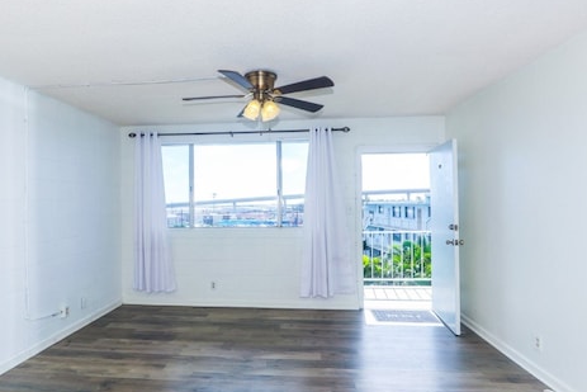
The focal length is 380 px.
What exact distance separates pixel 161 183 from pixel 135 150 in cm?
58

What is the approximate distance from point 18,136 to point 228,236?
8.40 feet

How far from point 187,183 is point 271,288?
5.72ft

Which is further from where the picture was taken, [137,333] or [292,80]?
[137,333]

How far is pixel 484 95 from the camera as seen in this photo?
372 centimetres

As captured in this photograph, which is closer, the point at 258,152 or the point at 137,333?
the point at 137,333

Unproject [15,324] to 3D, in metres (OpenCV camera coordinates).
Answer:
(-2.29, 1.06, 2.88)

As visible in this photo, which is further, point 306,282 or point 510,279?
point 306,282

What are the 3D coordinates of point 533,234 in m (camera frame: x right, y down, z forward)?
(1.77, 0.28, 3.02)

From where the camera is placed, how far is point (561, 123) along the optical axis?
2.72 metres

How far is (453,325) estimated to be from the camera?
12.8 feet

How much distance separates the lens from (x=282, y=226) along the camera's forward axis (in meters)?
4.78

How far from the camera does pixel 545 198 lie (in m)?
2.87

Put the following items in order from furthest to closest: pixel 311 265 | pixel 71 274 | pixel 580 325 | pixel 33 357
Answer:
pixel 311 265
pixel 71 274
pixel 33 357
pixel 580 325

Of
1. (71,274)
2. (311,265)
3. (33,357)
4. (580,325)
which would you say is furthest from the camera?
(311,265)

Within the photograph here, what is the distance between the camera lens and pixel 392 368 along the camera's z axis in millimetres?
3060

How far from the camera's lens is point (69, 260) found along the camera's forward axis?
11.9 feet

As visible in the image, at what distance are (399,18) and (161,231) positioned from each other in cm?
361

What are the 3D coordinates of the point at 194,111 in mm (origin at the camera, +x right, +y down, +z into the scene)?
(-1097, -934, 4035)

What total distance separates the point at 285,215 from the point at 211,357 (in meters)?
2.06

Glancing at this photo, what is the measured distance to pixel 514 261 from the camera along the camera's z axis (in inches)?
129

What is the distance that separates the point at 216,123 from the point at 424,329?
331 cm

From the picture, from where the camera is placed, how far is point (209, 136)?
15.6 feet
